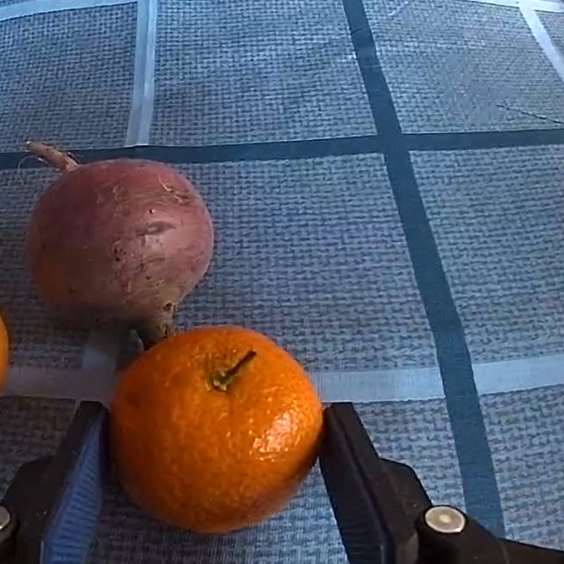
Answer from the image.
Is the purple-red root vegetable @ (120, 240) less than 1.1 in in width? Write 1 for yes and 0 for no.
0

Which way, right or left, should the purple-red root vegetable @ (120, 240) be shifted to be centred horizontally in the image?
Right.

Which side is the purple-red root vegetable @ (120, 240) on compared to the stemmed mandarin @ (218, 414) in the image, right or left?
Left.

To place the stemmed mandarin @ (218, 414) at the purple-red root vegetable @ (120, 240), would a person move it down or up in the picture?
Up.

